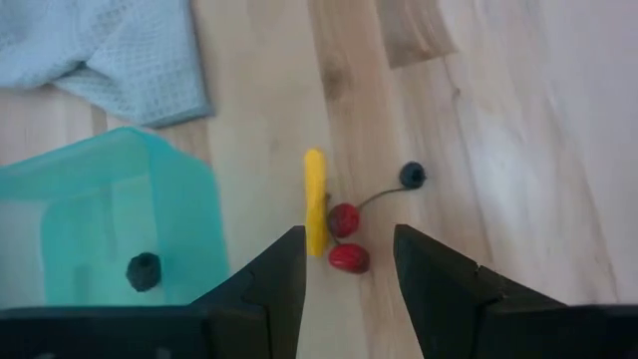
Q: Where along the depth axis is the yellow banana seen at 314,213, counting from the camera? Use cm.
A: About 19.5cm
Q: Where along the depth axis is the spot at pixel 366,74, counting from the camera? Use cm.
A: About 20.5cm
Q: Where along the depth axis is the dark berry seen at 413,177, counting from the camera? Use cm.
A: About 18.5cm
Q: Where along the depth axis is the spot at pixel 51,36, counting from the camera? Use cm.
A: About 25.8cm
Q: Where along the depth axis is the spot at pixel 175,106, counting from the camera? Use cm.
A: About 22.9cm
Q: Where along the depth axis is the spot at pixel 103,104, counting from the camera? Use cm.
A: About 24.6cm
